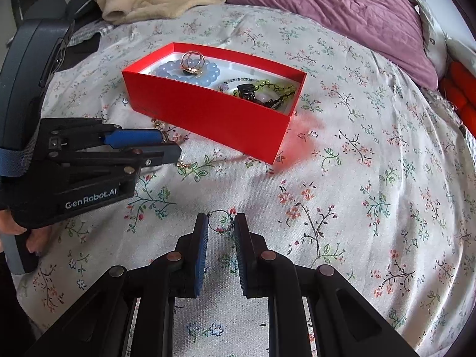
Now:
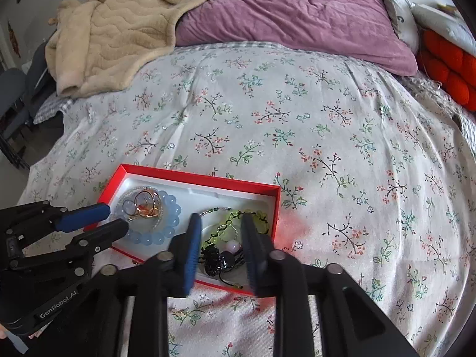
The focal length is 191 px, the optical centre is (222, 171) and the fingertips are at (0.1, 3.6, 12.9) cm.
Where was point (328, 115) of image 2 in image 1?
[348, 73]
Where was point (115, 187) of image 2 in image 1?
[159, 57]
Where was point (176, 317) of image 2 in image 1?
[180, 171]
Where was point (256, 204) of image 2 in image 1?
[283, 83]
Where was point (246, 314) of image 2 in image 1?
[258, 176]
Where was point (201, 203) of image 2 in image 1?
[237, 75]
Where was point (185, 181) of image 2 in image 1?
[228, 59]
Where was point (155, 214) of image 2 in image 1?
[196, 72]
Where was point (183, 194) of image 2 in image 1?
[223, 68]
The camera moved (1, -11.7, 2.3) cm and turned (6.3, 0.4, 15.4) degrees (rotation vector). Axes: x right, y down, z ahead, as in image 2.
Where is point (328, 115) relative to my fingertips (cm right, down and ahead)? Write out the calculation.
In image 1: (348, 73)
Lens distortion: too large to triangulate
Depth ≈ 26.4 cm
Right of the camera ≈ 16.9 cm
Down from the camera ≈ -9.0 cm
From the fingertips = (right, down, depth) - fingertips = (16.9, -9.0, 26.4) - (0.1, 3.6, 12.9) = (16.8, -12.6, 13.5) cm
If I closed now, would that point be between the fingertips? no
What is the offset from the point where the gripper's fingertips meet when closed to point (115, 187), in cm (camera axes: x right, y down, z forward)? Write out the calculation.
In image 1: (159, 57)
Lens distortion: too large to triangulate
Depth ≈ 19.4 cm
Right of the camera ≈ -12.3 cm
Down from the camera ≈ 1.9 cm
From the fingertips = (right, down, depth) - fingertips = (-12.3, 1.9, 19.4) - (0.1, 3.6, 12.9) = (-12.4, -1.7, 6.5) cm
If I closed now, would that point be between the fingertips? no
